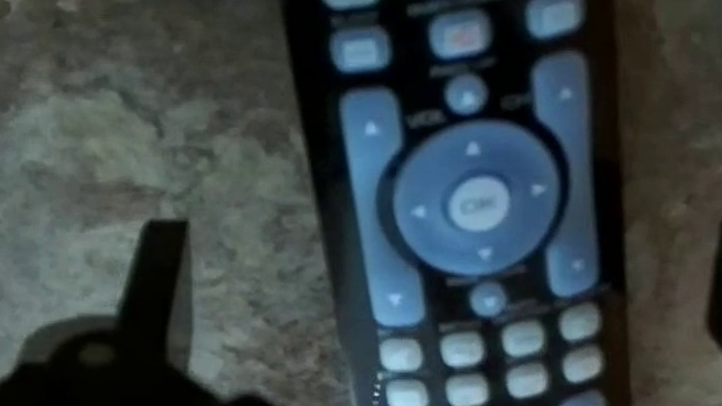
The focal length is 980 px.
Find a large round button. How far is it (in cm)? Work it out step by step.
Pixel: (478, 188)
Edge pixels: (398, 228), (558, 167)
Size in pixels = √((558 - 398)² + (228 - 167)²) = 171 px
Physical size ≈ 2.5 cm
Depth = focal length · physical size / size in pixels = 980 · 2.5 / 171 = 14.3 cm
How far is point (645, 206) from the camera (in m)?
0.177
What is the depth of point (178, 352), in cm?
13.5
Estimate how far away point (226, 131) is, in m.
0.167
